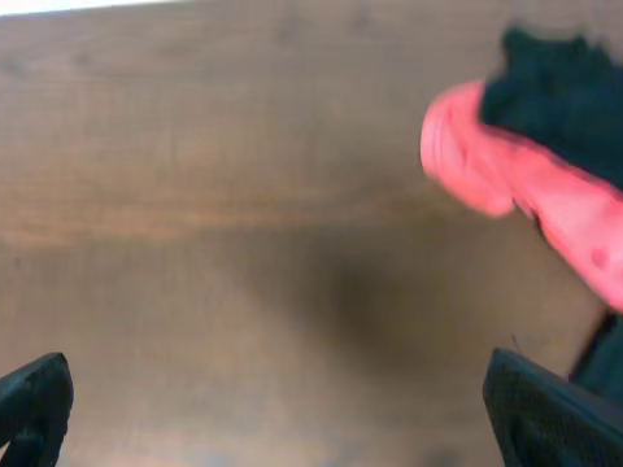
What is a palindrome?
A palindrome is a word or phrase that reads the same forwards and backwards, such as "level".

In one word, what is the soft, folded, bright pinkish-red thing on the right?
Fabric

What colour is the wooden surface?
Brown

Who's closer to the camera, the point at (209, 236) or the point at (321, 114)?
point at (209, 236)

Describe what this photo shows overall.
A blurry view looks down on a brown wooden surface with visible grain. Bright pinkish-red fabric and dark fabric lie along the right side, and two dark gripper fingers poke in at the bottom corners.

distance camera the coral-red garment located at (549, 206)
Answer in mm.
358

